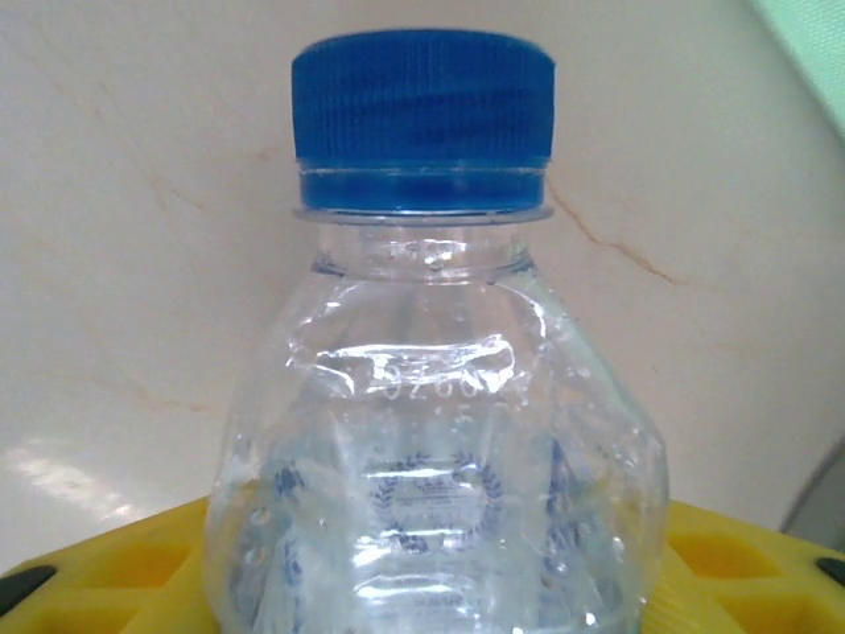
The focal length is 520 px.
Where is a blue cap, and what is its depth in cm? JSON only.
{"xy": [453, 105], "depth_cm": 8.6}
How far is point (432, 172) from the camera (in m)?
0.089
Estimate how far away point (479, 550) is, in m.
0.066
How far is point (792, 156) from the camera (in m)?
0.164
